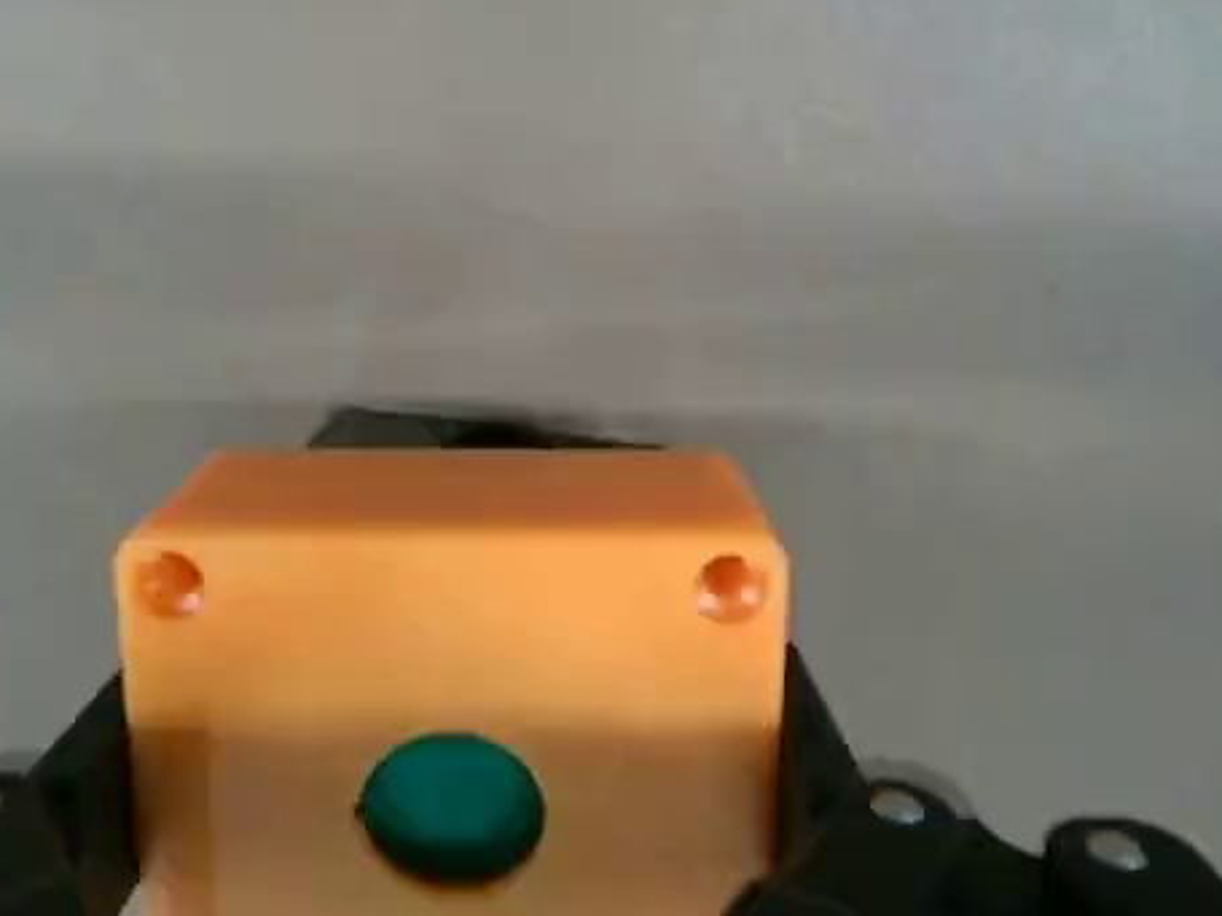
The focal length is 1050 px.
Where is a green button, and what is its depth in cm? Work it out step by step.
Position in the image: (449, 799)
Edges: (355, 809), (543, 809)
Size in pixels = 543 - 355 = 188 px
True size ≈ 2.2 cm
Distance from the camera = focal length × true size / size in pixels = 1050 × 2.2 / 188 = 12.3 cm
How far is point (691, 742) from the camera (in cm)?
11.8
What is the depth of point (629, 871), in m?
0.121
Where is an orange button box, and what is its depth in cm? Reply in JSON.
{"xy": [449, 637], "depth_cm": 11.6}
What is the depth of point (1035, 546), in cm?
20.3
